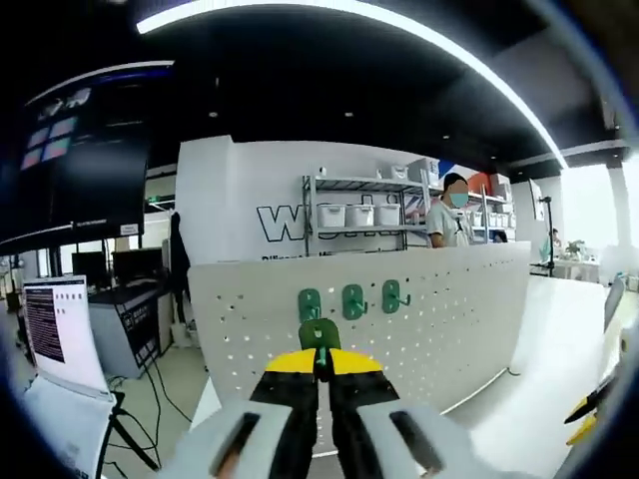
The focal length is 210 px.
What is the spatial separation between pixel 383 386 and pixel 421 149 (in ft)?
12.39

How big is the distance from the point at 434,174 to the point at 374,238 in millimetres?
1364

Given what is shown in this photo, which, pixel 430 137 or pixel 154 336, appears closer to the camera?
pixel 154 336

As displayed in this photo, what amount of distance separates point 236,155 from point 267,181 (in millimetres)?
617

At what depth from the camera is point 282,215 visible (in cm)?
272.8

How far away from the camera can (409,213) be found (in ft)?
9.99

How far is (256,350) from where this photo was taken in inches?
8.84

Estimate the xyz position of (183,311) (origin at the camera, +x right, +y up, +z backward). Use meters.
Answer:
(-1.667, -0.753, -2.088)

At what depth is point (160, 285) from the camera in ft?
6.08

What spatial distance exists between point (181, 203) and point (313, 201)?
1.73 metres

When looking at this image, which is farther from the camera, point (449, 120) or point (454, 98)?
point (449, 120)

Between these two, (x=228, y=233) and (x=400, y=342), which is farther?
(x=228, y=233)

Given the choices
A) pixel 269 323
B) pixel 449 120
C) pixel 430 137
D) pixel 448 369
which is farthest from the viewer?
pixel 430 137

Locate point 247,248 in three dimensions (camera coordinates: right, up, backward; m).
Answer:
(-0.950, 0.011, -2.615)

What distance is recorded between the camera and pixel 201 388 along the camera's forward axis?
132.0 centimetres

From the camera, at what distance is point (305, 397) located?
2.47 inches

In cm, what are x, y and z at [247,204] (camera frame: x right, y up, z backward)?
(-96.4, 60.1, -260.9)

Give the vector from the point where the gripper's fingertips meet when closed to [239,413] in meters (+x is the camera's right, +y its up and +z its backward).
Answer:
(-0.023, -0.002, 0.076)

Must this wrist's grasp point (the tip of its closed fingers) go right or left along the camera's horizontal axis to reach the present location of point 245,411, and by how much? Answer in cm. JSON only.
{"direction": "left", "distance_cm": 2.2}

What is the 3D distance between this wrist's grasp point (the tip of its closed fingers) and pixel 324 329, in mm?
5

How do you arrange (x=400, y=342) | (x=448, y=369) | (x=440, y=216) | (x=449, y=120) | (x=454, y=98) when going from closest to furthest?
1. (x=400, y=342)
2. (x=448, y=369)
3. (x=440, y=216)
4. (x=454, y=98)
5. (x=449, y=120)

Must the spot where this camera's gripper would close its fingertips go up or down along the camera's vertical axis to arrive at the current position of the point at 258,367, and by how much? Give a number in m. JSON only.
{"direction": "down", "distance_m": 0.097}

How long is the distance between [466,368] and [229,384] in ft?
1.42

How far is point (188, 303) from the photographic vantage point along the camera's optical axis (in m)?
2.10

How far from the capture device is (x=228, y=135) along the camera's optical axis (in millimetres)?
2382

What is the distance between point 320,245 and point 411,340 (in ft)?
8.55

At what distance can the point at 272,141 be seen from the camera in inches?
105.19
